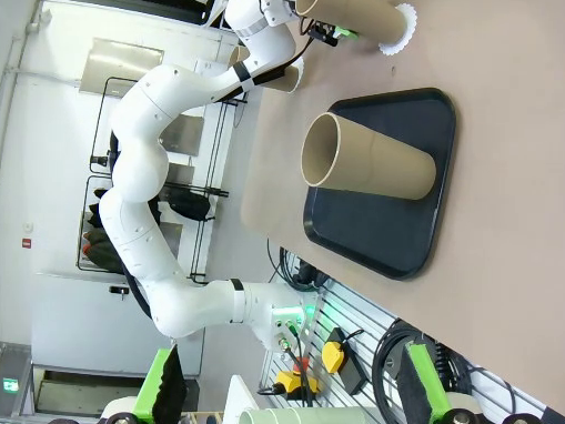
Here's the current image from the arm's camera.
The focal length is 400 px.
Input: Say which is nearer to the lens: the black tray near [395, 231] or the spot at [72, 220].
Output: black tray near [395, 231]
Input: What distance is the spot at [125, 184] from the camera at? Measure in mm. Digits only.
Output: 763
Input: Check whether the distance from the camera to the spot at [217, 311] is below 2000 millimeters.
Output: Yes
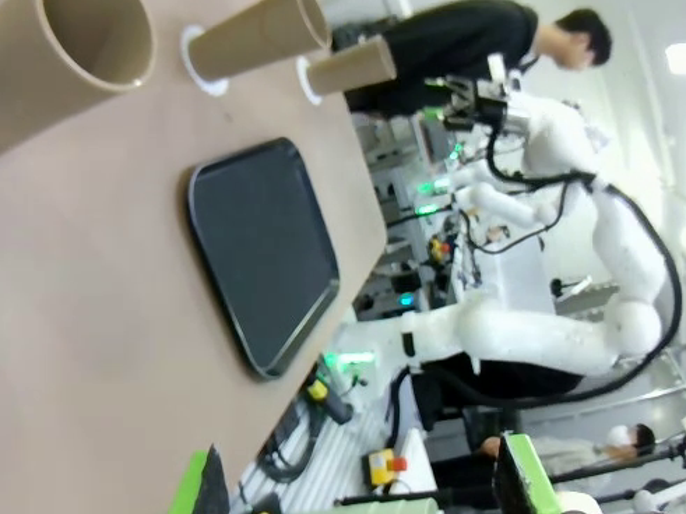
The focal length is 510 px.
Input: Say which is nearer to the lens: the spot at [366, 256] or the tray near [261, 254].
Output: tray near [261, 254]
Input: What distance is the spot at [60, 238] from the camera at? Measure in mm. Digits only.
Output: 351
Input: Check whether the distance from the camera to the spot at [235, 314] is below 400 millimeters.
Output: No
